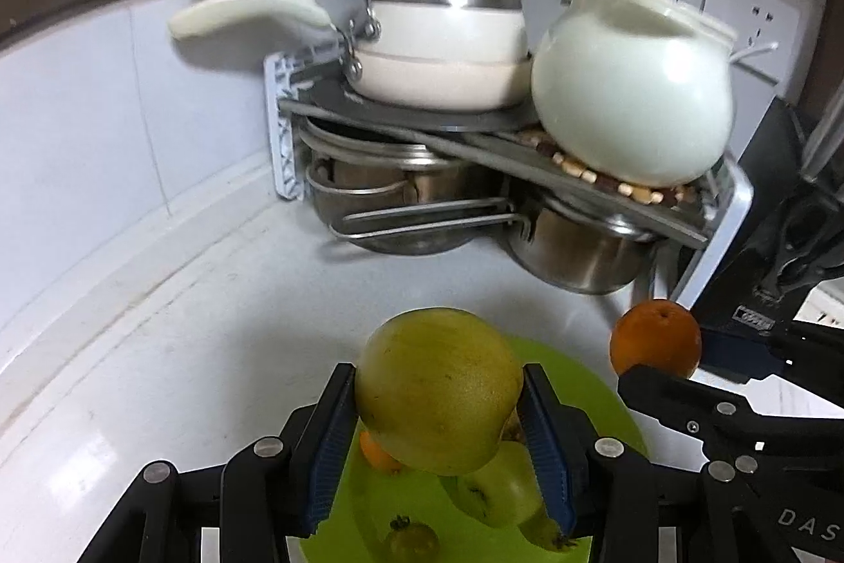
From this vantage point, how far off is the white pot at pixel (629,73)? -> Roughly 0.19 m
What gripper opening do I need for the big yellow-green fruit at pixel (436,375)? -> Roughly 0.04 m
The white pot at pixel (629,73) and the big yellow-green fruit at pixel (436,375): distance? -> Roughly 0.20 m
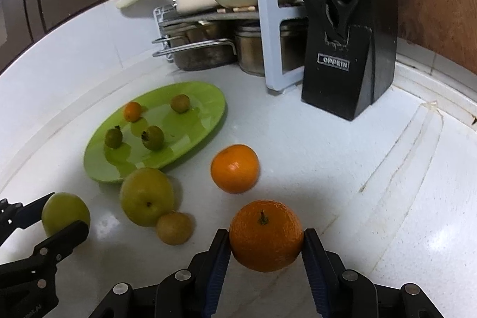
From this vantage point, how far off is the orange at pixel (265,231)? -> Roughly 0.10 m
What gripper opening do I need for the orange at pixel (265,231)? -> Roughly 0.04 m
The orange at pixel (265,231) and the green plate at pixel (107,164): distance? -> Roughly 0.23 m
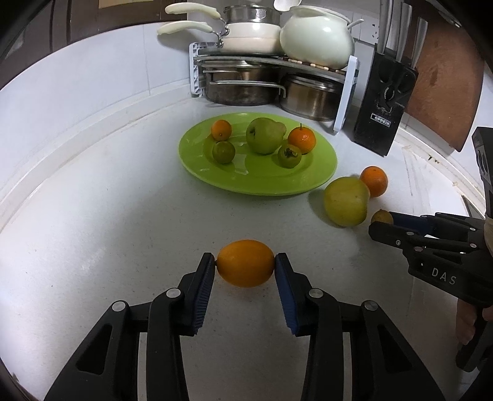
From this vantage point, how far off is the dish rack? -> Roughly 0.23 m
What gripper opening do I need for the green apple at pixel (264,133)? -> Roughly 0.05 m
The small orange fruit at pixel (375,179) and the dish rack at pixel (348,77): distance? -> Roughly 0.19 m
